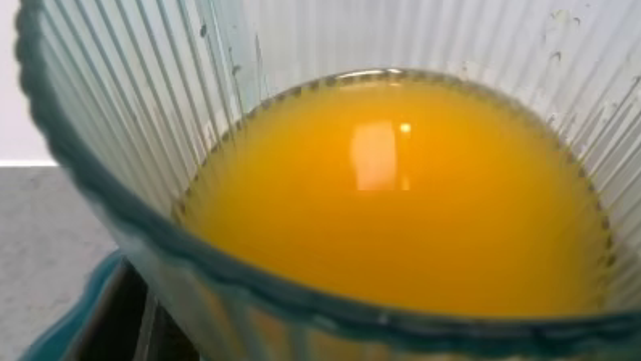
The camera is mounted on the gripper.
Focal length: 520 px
Question: i need the depth for the cup at pixel (628, 79)
Answer in cm.
Answer: Approximately 10.2 centimetres

Question: How far back from the lens is the liquid at pixel (397, 190)? Answer in cm.
Answer: Approximately 11.7 centimetres

